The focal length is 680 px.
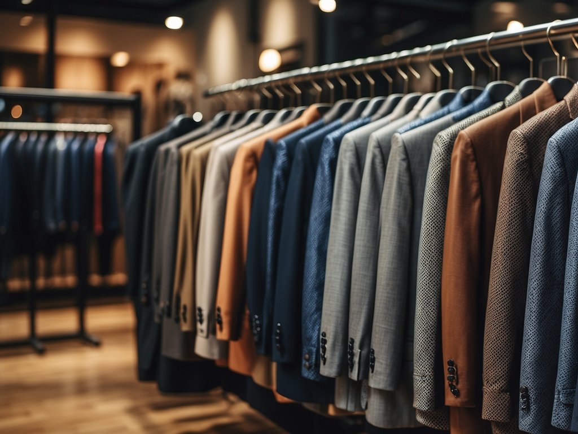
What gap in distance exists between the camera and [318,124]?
218 centimetres

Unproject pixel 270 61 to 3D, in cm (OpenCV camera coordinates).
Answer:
(-14, -117, 513)

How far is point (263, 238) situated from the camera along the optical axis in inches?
83.8

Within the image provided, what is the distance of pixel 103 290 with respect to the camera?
6.84 metres

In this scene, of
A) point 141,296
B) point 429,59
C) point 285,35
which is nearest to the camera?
point 429,59

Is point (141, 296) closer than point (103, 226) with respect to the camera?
Yes

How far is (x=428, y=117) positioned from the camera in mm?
1755

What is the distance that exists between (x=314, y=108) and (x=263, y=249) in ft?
1.80

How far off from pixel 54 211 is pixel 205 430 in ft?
8.06

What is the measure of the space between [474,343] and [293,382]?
0.65m

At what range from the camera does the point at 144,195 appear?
9.39 ft

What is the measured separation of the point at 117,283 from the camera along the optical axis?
6900 mm

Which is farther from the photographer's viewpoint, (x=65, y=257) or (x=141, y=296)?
(x=65, y=257)

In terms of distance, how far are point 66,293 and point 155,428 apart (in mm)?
3616

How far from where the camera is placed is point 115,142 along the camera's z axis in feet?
17.8

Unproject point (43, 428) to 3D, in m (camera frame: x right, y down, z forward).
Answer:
(-1.21, 1.05, 3.44)

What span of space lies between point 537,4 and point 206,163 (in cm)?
145

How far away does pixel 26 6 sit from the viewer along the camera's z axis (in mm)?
6132

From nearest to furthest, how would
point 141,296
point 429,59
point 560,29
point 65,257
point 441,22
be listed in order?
1. point 560,29
2. point 429,59
3. point 141,296
4. point 441,22
5. point 65,257

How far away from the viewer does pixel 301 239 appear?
1.98m

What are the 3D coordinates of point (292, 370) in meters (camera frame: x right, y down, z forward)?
(0.01, 0.44, 1.97)

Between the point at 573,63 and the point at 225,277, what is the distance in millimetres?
1401
